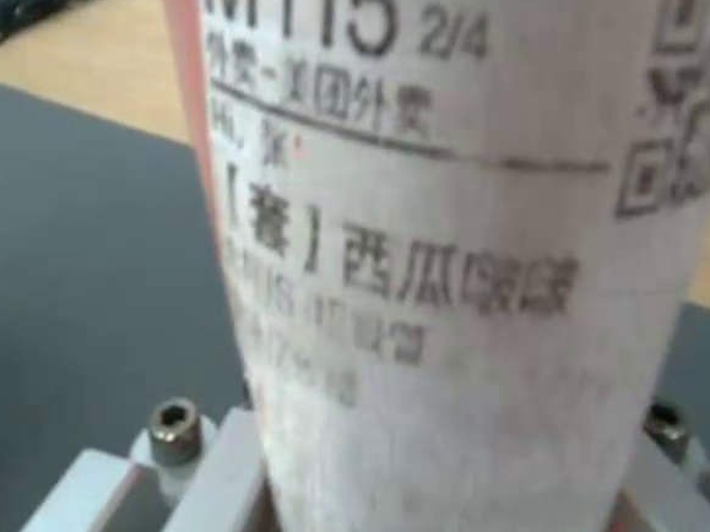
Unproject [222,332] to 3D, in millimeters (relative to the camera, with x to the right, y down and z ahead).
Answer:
(-54, 20, 237)

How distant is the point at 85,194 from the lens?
0.319 metres

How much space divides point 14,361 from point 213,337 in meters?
0.081

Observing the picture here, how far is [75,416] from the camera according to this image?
21.3 centimetres

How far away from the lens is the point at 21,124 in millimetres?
391

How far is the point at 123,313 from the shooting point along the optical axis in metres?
0.249

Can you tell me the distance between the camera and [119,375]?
22.5cm

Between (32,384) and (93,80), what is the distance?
0.272m

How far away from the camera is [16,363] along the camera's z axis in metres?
0.231

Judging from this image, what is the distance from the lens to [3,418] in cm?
21.3

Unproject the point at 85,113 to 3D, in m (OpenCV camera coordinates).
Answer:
(-0.185, -0.079, 0.395)

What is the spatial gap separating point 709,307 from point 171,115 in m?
0.311

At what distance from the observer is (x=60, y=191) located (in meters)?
0.322

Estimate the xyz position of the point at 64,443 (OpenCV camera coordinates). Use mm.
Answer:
(-103, 47, 204)

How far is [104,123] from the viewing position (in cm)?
38.0

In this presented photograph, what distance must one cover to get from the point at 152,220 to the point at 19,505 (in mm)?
133
